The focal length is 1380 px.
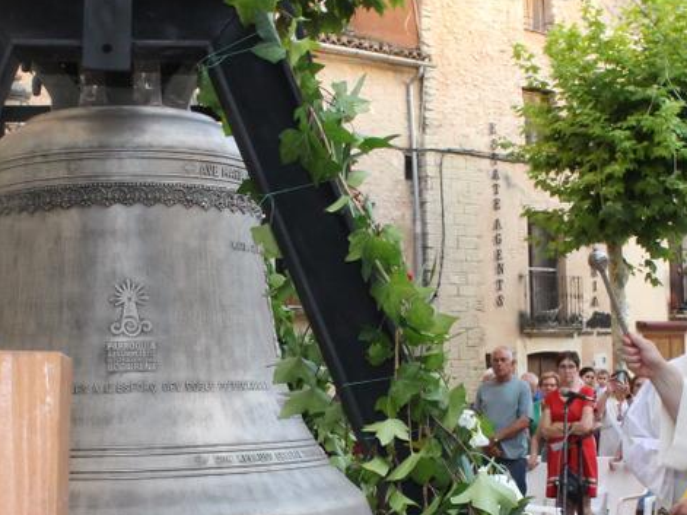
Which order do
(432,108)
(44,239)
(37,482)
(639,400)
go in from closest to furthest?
(37,482), (44,239), (639,400), (432,108)

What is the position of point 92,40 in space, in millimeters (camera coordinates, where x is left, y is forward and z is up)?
(424, 2372, 365)

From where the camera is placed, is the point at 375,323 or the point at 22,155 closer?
the point at 375,323

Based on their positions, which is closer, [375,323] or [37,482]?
[37,482]

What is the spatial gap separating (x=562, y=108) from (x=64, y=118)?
68.8 ft

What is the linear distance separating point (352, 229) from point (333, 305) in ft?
0.44

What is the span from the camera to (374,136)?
236 cm

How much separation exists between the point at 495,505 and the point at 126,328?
2.86ft

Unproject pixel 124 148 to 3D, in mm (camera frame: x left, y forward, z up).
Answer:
(455, 2897, 225)

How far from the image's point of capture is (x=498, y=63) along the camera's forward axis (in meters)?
28.1

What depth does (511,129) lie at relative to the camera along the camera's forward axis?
28.2 metres

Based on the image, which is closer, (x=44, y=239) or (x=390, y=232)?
(x=390, y=232)

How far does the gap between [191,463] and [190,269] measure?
19.1 inches

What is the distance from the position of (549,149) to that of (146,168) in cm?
2072

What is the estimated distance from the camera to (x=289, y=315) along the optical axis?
3.91m

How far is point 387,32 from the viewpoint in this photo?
1053 inches

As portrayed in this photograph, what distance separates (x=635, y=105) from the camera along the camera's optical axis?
73.0ft

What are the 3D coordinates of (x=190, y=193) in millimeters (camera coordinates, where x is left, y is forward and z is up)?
(322, 2924, 133)

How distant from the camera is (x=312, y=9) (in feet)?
30.1

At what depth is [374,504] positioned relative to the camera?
2565 millimetres

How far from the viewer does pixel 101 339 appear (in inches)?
110

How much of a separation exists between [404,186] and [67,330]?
954 inches

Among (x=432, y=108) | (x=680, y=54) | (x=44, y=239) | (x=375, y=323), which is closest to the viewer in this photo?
(x=375, y=323)
